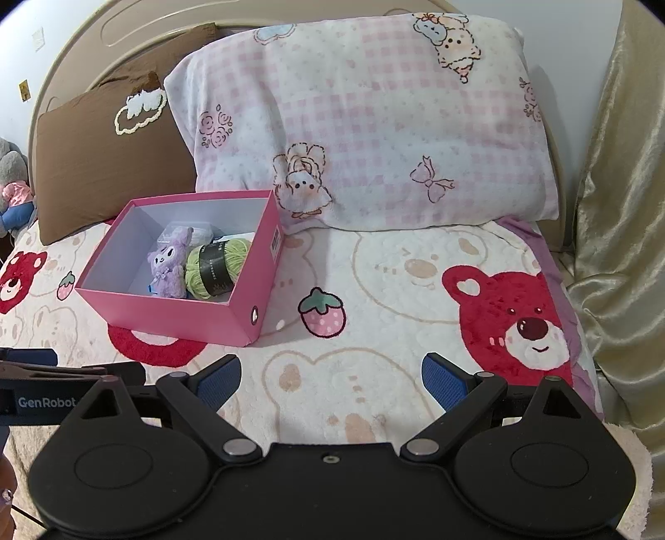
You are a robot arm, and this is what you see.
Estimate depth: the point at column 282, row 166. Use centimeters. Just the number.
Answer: 45.9
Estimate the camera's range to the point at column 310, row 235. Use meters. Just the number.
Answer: 0.514
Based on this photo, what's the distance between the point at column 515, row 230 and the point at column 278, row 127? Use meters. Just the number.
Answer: 0.432
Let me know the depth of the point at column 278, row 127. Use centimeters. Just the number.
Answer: 44.8
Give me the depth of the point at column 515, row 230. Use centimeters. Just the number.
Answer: 45.9
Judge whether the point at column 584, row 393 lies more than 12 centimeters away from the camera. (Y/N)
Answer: Y
